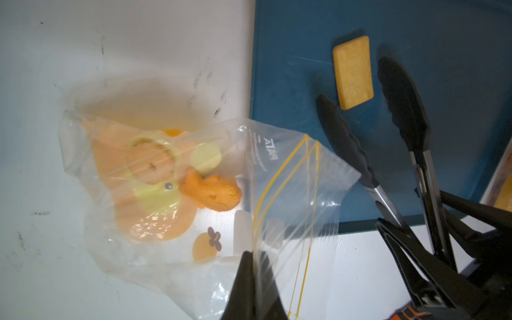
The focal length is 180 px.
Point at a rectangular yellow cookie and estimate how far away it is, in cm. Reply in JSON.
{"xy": [351, 54], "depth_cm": 16.6}
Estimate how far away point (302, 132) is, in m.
0.19
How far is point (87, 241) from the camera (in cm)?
17.6
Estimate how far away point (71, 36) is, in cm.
13.1
